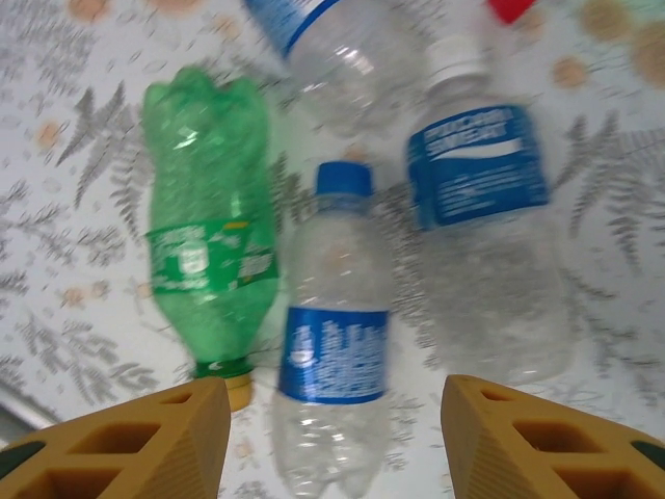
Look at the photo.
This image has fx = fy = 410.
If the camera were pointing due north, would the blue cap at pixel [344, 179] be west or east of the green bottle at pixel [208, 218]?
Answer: East.
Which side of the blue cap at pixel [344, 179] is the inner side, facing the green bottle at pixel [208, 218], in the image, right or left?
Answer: Left.
